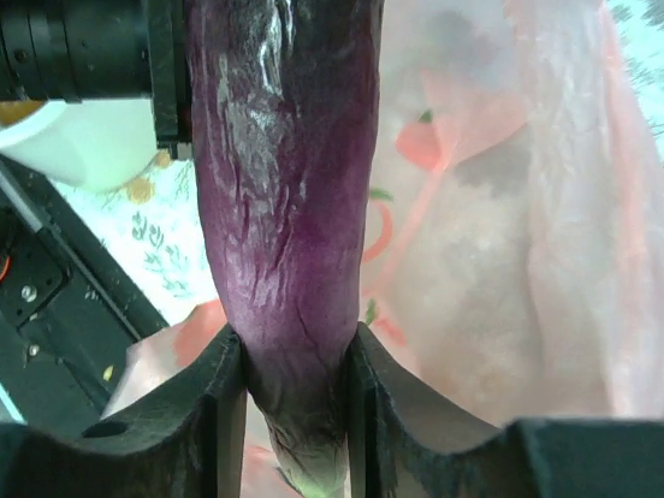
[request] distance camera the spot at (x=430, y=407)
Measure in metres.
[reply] Looks like 0.084 metres.
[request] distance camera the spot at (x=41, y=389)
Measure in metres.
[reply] Looks like 0.443 metres.
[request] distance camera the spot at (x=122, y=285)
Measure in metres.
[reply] Looks like 0.466 metres.
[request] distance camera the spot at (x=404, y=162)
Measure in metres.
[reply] Looks like 0.448 metres.
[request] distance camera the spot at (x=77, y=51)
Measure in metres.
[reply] Looks like 0.211 metres.
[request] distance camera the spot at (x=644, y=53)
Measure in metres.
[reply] Looks like 0.443 metres.
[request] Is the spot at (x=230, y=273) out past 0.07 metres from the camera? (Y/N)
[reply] Y
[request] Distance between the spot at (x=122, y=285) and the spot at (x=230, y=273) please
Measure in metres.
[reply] I'd say 0.390 metres.
